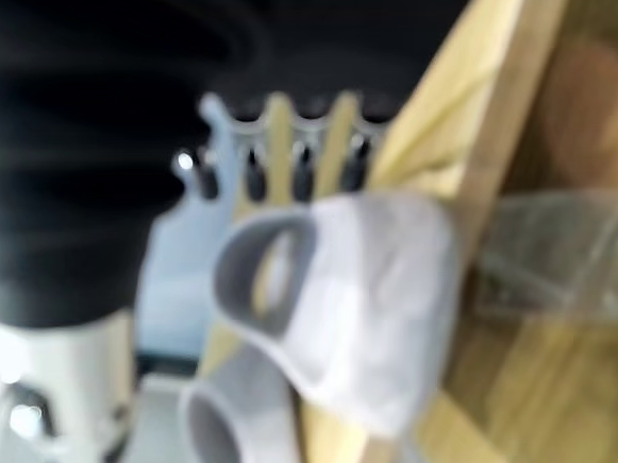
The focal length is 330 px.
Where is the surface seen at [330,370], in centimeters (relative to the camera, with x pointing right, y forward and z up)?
(0.8, 12.0, -5.0)

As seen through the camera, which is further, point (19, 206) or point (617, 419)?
point (617, 419)

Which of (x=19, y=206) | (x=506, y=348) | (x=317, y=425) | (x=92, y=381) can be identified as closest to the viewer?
(x=19, y=206)

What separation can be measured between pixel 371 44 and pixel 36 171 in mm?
70

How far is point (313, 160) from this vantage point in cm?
13.0

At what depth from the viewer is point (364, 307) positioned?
11.6cm

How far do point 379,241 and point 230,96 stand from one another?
7.1cm

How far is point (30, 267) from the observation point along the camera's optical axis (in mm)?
75

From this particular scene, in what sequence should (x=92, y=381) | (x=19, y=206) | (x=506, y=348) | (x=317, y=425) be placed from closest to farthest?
(x=19, y=206) → (x=92, y=381) → (x=317, y=425) → (x=506, y=348)

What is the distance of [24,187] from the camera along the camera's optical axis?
6.4cm

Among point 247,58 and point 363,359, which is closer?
point 247,58

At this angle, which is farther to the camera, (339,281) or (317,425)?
(317,425)

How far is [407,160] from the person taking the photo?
0.178 meters

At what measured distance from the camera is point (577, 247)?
9.91 inches

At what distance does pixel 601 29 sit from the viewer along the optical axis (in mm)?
276

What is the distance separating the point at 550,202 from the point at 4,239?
0.324 meters

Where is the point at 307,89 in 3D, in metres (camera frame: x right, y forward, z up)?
(0.000, 0.078, 0.032)

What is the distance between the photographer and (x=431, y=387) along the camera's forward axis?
0.116 metres

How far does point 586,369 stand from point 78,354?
1.004 feet

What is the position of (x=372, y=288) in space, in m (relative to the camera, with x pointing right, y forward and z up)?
(0.022, 0.117, -0.020)

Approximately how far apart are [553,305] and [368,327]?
0.224 m

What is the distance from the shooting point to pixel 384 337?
0.115m

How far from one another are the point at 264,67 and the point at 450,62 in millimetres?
115
